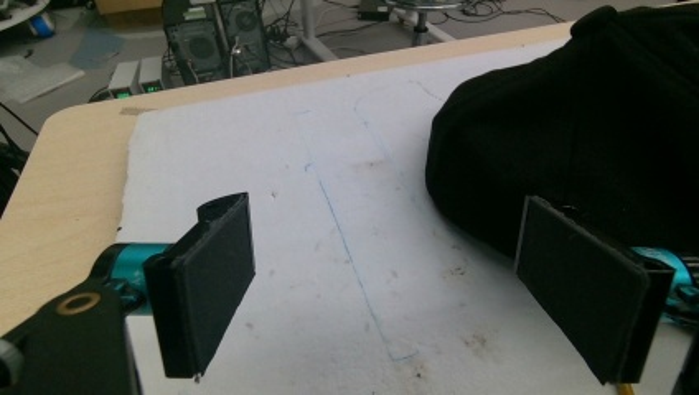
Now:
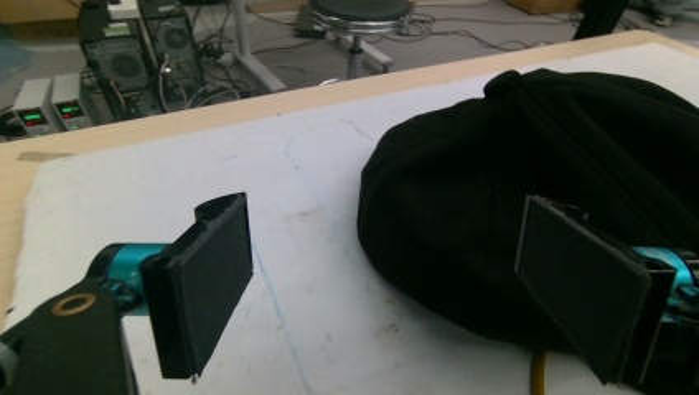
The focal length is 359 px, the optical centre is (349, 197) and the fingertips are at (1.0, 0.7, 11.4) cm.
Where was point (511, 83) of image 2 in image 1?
[604, 19]
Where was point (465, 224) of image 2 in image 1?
[543, 165]
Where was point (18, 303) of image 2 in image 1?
[124, 225]
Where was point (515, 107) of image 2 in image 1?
[607, 43]
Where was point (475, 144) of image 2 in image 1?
[557, 83]
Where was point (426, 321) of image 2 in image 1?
[494, 267]
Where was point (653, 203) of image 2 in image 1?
out of view
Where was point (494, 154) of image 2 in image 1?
[579, 94]
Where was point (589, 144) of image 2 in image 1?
[697, 76]
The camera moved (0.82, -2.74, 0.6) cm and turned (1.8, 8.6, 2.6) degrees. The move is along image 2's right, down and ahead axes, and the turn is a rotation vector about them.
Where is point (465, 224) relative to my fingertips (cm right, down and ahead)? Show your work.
Match in image 1: (543, 165)
Lens distortion: small
Without the rotation = (543, 165) rotated by (-1.8, -8.6, -2.6) degrees = (477, 171)
Disparity in y = 171 - 224 = -53 px
Pixels from centre = 171 - 197 = -26 px
Depth = (focal length · move down - pixels from centre · move ahead) / disparity = (359 · (-2.74) - (-26) · 0.6) / (-53) = (-983.66 - (-15.6)) / (-53) = -968.06 / (-53) = 18.3 cm
Right of the camera = (x - centre x) · depth / focal length = (465 - 349) · 18.3 / 359 = 5.9 cm
Down from the camera = (y - centre y) · depth / focal length = (224 - 197) · 18.3 / 359 = 1.4 cm
From the fingertips = (right, down, depth) - fingertips = (5.9, 1.4, 18.3) - (1.0, 0.7, 11.4) = (4.9, 0.7, 6.9) cm
Between the fingers? no
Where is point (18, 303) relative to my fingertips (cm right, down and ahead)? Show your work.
Match in image 1: (124, 225)
Lens distortion: small
Without the rotation = (124, 225) rotated by (-1.8, -8.6, -2.6) degrees = (41, 253)
Disparity in y = 253 - 303 = -50 px
Pixels from centre = 253 - 197 = 56 px
Depth = (focal length · move down - pixels from centre · move ahead) / disparity = (359 · (-2.74) - 56 · 0.6) / (-50) = (-983.66 - 33.6) / (-50) = -1017.26 / (-50) = 20.3 cm
Right of the camera ≈ -18.9 cm
Down from the camera ≈ 6.1 cm
From the fingertips = (right, down, depth) - fingertips = (-18.9, 6.1, 20.3) - (1.0, 0.7, 11.4) = (-19.9, 5.4, 8.9) cm
Between the fingers? no
